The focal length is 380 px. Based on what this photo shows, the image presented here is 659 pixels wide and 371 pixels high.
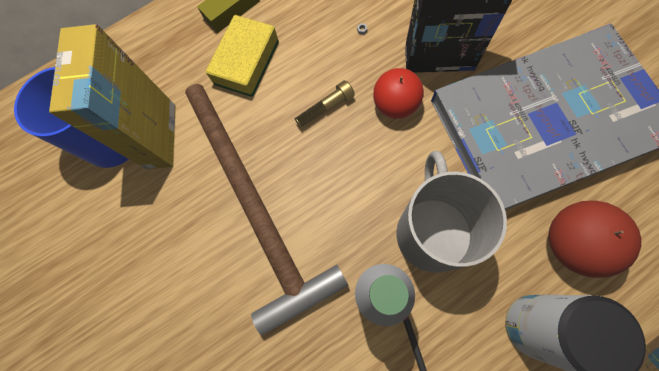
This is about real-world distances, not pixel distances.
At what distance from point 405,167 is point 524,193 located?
0.447 feet

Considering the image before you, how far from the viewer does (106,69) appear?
37.3 centimetres

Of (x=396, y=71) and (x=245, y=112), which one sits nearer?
(x=396, y=71)

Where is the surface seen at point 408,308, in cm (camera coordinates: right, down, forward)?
(6.8, 10.6, 32.8)

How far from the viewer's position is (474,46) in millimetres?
456

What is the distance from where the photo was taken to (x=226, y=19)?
54.3cm

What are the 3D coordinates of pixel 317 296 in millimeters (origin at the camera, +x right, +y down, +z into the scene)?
(-13, 122, 420)

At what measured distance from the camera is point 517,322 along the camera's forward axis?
0.389 metres

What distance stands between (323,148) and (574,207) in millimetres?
288

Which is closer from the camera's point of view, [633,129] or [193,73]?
[633,129]

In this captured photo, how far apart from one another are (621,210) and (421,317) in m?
0.231

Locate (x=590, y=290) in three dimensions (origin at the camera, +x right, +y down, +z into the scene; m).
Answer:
(0.290, 0.117, 0.425)

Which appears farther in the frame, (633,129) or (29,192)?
(29,192)

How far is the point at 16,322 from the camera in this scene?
0.459 meters

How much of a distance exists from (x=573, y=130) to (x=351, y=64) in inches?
11.18

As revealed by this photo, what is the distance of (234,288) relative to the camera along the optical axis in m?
0.452

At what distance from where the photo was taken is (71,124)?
36.6cm

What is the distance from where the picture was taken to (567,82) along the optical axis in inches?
18.24

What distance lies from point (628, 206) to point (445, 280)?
0.763 ft

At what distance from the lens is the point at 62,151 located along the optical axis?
0.517m

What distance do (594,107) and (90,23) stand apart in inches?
32.75
